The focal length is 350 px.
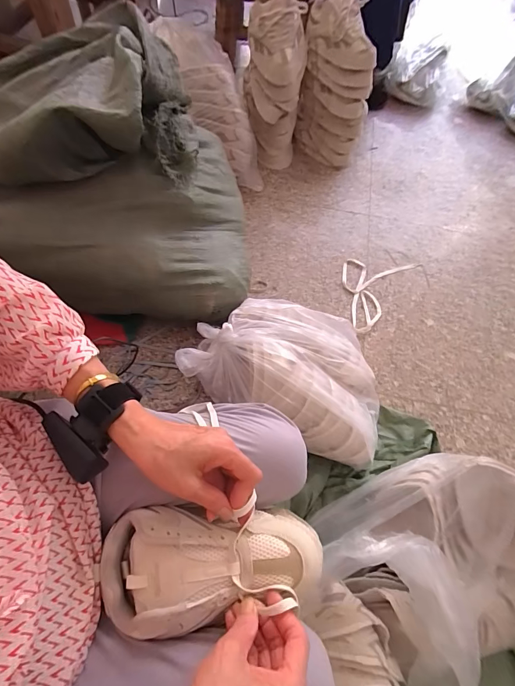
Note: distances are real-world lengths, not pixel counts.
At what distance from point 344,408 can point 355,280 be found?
0.49m

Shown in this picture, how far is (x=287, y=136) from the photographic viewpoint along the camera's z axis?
1162mm

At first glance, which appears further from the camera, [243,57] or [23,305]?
[243,57]

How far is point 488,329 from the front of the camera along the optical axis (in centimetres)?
103.8

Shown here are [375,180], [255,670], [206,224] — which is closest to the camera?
[255,670]

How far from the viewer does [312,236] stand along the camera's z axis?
1.14m

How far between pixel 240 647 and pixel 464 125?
182.7cm

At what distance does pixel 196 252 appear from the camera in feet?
2.49

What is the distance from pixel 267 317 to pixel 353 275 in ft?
1.34

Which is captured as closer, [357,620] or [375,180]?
[357,620]

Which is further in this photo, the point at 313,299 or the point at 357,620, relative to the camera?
the point at 313,299

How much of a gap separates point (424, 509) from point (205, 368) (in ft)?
1.64

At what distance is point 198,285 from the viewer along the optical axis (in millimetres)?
756

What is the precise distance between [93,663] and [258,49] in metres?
1.33

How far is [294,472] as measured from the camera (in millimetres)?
406

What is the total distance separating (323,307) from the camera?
39.91 inches

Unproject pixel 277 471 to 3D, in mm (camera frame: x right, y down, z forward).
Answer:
(21, 150, 395)

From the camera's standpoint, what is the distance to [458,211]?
126.1 centimetres

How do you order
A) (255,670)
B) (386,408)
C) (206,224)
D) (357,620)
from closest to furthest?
(255,670) < (357,620) < (206,224) < (386,408)

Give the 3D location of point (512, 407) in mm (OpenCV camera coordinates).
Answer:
(638, 171, 929)

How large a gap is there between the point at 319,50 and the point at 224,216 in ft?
2.11

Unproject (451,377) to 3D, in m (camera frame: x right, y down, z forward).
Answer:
(0.499, 0.098, 0.951)

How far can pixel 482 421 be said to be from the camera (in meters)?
0.90
